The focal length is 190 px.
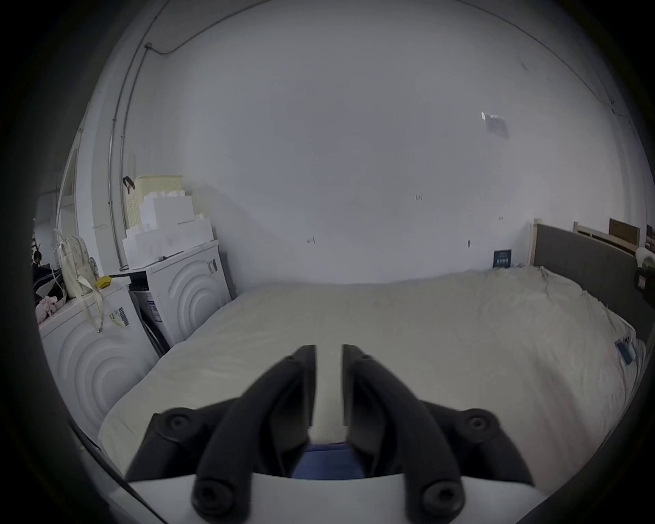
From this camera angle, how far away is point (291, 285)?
3.853 feet

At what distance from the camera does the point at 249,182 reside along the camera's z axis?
3.564ft

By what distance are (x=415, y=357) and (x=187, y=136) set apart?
1921 mm

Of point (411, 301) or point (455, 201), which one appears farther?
point (455, 201)

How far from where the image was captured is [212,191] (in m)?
1.135

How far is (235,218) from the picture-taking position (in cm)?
117.0

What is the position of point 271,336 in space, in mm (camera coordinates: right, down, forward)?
(-215, 278, 676)

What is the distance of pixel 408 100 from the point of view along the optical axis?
2.631 ft

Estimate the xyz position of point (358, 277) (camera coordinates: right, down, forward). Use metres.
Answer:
(0.186, 0.093, 1.164)

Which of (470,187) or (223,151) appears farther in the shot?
(223,151)

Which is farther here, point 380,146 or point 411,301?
point 380,146

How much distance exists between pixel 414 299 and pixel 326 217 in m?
0.646

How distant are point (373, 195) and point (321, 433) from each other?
1.058m

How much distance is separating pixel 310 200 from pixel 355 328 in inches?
29.33

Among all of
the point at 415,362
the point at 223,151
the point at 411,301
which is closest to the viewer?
the point at 415,362

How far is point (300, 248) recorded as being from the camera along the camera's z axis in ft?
3.836

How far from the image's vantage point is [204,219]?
106.1 cm

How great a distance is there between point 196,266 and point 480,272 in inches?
66.03

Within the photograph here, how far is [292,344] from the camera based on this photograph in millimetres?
625

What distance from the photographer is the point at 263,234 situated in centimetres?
117.7

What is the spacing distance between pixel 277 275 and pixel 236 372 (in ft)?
2.610

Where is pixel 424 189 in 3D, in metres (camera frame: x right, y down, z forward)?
(0.546, -0.415, 0.961)

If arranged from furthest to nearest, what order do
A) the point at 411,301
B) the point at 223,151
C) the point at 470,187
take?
the point at 223,151 → the point at 470,187 → the point at 411,301
